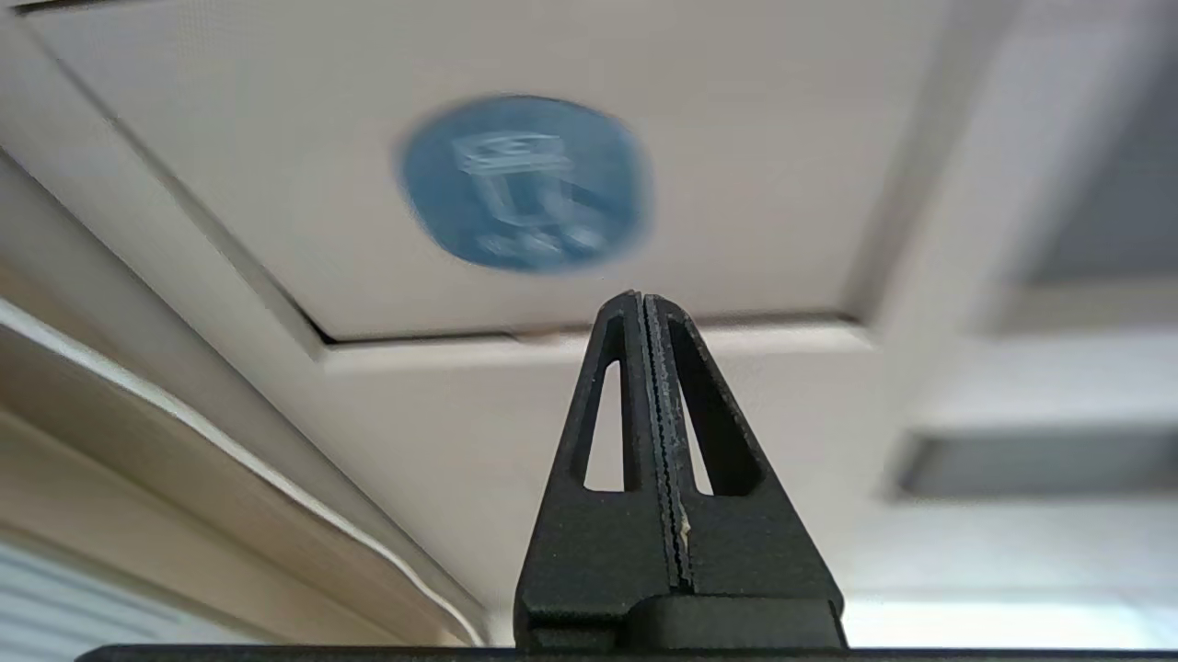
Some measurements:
To pick up the blue sticker, how wide is it across? A rough figure will do. Answer in a sentence.
That'd be about 10 centimetres.
Could you estimate how far the blue sticker is from the camera? A rough figure will do. Answer in a sentence.
I'd estimate 25 centimetres.
